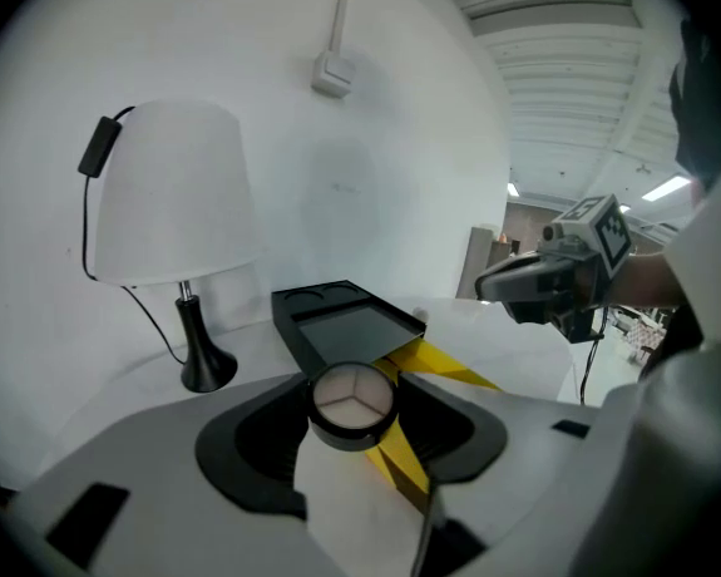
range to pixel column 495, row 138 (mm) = 982
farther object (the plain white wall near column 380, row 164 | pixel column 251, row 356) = plain white wall near column 380, row 164
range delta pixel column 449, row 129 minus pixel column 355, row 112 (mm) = 251
